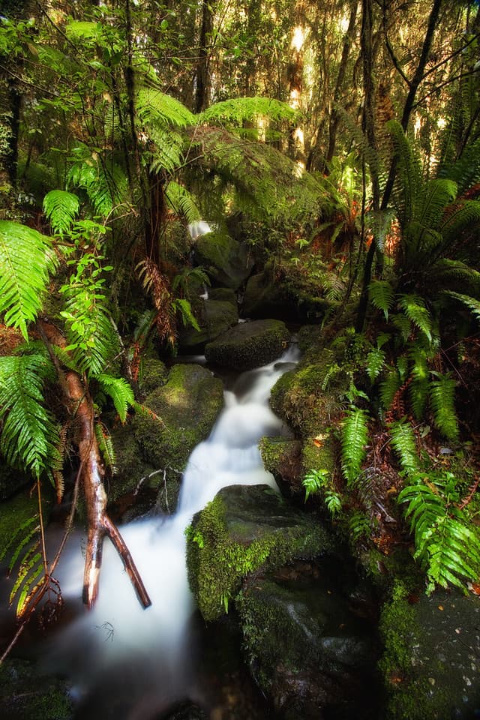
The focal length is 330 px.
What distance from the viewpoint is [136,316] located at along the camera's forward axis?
4023 millimetres

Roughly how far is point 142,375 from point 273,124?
22.1 ft

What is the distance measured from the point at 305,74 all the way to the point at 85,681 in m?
13.2

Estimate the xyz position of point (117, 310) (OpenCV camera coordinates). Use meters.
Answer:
(-1.26, -0.51, 3.40)

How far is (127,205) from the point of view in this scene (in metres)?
2.71

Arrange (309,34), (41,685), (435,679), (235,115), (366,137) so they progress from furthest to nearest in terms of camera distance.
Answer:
1. (309,34)
2. (235,115)
3. (366,137)
4. (41,685)
5. (435,679)

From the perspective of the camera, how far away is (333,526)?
2.55 meters

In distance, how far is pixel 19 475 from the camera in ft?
10.2

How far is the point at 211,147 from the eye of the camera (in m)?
3.20

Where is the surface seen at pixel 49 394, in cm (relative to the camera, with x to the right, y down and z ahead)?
(-161, 29, 279)

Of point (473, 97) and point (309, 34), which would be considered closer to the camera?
point (473, 97)

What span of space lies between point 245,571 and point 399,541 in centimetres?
110

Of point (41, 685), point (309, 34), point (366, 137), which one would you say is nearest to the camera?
point (41, 685)

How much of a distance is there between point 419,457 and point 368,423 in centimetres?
46

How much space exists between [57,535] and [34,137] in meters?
3.87

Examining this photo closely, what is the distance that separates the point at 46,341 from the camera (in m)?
2.50

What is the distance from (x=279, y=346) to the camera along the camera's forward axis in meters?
5.14

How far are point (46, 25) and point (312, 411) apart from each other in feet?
15.7

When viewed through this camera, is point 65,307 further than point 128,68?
Yes

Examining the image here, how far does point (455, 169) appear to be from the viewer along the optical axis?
8.80 ft

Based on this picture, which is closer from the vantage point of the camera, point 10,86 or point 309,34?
point 10,86

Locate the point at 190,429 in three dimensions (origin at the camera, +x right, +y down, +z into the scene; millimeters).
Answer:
(-569, 791, 3771)

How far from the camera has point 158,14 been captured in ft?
8.61
